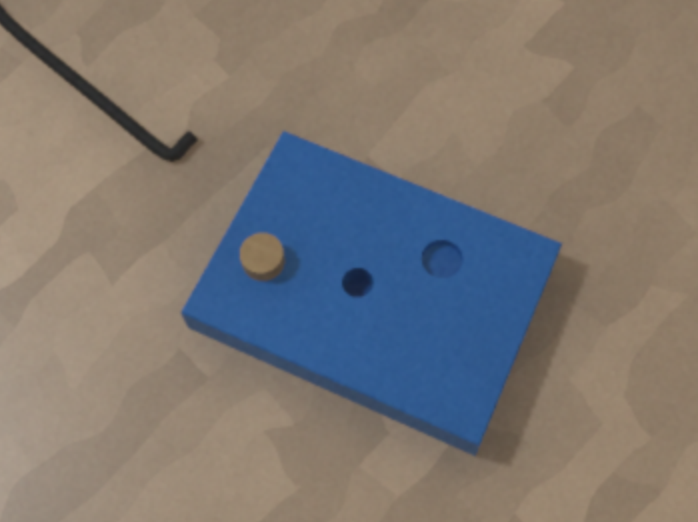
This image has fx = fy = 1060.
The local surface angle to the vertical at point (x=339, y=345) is 90 deg.
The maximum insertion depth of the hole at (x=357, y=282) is 9 mm.
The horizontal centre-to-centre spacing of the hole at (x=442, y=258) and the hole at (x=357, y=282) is 26 mm.
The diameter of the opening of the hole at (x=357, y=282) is 9 mm.
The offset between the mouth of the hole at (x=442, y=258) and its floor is 4 mm.
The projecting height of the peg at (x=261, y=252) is 7 mm.
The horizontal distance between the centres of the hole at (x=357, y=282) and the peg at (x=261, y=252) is 29 mm.
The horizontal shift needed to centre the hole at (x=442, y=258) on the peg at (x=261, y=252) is 53 mm.
